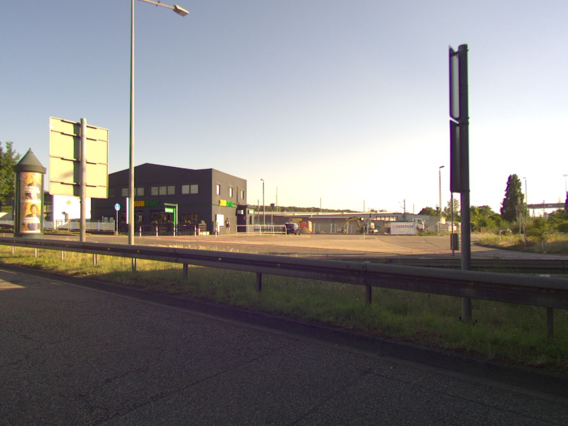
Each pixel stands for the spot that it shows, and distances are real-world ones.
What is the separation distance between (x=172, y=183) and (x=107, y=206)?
10.1m

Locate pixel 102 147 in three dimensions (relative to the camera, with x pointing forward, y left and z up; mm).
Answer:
(15772, 8048, 2830)

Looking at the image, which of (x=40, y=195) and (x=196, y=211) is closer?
(x=40, y=195)

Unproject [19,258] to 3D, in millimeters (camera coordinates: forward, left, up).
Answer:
(12242, 9308, -1539)

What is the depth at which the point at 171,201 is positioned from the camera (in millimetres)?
42873

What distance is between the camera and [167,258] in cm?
744

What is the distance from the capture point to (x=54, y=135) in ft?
46.1

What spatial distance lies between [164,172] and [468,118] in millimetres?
42110

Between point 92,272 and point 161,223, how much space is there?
139 ft

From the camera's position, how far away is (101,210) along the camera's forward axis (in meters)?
45.9

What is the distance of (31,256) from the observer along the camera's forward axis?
12835 millimetres

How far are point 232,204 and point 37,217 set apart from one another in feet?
89.5

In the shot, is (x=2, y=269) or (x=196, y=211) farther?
(x=196, y=211)

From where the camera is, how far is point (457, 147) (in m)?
4.97

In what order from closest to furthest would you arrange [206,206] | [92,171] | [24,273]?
[24,273] → [92,171] → [206,206]

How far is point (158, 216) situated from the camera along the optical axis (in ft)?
143

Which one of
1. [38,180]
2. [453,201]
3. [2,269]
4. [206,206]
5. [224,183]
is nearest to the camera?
[2,269]

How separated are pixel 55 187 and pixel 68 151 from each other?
1.56 meters

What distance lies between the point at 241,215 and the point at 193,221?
20.6ft

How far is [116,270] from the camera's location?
27.4ft

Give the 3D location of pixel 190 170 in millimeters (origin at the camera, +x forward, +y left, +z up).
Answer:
(42291, 10943, 4758)

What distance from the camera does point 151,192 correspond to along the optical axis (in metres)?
44.2

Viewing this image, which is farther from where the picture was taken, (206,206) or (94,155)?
(206,206)
